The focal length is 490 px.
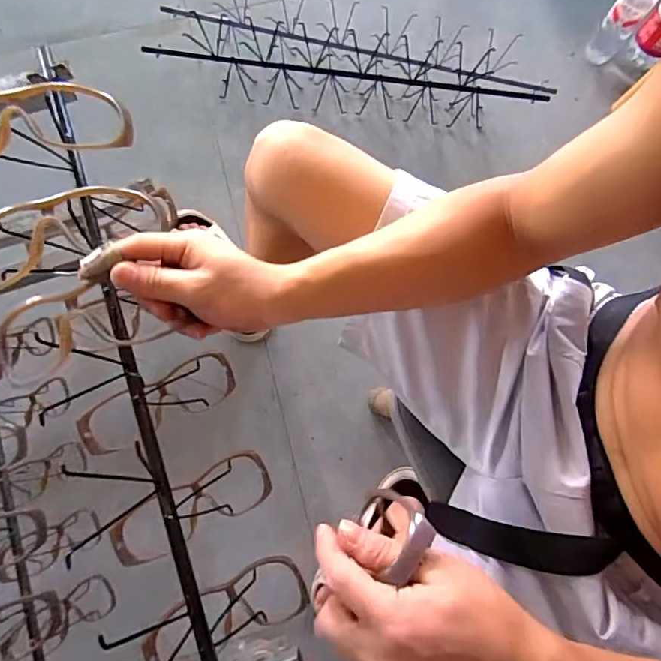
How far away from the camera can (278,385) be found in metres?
0.824

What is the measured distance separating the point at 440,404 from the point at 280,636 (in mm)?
424

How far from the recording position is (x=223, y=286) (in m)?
0.329

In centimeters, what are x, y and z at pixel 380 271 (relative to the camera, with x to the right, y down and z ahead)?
(3.8, -4.5, 36.6)

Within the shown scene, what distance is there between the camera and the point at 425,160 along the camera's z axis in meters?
0.945

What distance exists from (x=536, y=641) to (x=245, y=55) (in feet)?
2.982

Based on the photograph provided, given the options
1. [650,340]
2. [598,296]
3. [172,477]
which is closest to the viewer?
[650,340]

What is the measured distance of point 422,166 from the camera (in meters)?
0.950

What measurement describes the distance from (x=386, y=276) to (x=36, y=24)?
3.644 ft

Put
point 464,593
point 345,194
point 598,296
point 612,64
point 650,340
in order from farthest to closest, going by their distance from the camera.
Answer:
point 612,64
point 598,296
point 345,194
point 650,340
point 464,593

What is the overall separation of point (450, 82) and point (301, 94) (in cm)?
27.7

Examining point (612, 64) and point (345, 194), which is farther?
point (612, 64)

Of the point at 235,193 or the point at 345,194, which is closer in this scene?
the point at 345,194

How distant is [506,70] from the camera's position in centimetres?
86.3

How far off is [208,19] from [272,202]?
601 millimetres

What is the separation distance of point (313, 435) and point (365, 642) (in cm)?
53.4

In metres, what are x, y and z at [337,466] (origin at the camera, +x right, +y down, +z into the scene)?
(0.011, 0.217, 0.805)

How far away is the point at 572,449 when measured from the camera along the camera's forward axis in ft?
1.314

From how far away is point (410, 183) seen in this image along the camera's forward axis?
17.53 inches

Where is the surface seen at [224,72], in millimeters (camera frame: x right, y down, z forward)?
(-193, -473, 868)

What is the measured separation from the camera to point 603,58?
38.02 inches

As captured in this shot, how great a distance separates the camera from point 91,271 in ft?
1.049

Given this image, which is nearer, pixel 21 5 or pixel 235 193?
pixel 235 193
